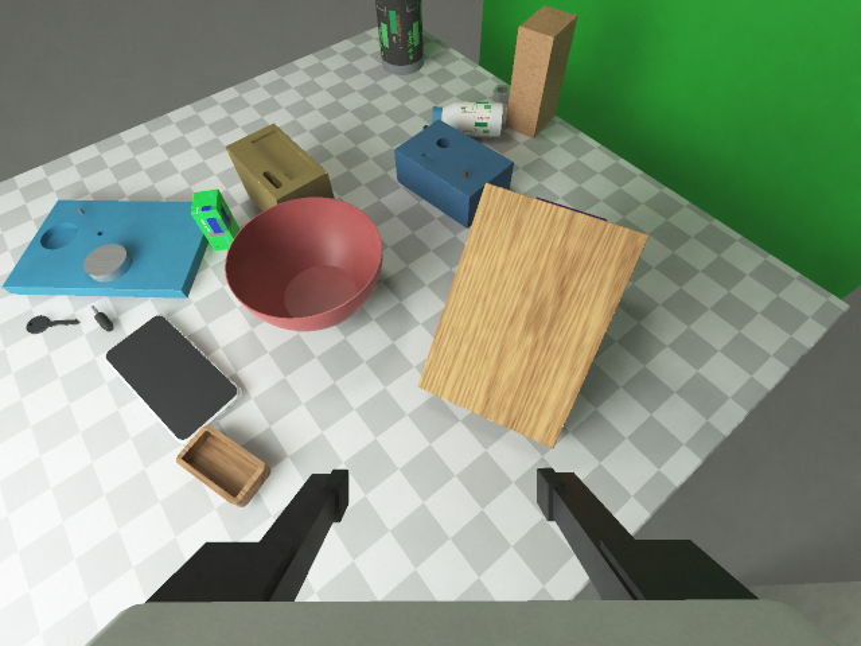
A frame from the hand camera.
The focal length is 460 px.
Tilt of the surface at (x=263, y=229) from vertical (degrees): 12
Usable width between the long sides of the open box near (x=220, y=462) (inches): 1.2
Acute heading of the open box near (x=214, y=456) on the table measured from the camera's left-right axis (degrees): 31
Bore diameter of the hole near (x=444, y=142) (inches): 0.7
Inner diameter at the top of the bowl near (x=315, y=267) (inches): 5.9
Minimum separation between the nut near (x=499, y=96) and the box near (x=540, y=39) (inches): 1.0
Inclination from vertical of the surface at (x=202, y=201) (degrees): 90
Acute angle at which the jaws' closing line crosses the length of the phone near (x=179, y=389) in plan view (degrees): 40
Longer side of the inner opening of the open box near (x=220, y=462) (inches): 2.5
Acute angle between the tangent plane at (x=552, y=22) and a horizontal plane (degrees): 0
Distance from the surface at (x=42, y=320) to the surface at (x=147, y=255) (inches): 4.9
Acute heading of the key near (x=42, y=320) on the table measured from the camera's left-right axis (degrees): 13
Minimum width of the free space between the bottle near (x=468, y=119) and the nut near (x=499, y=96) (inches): 1.9
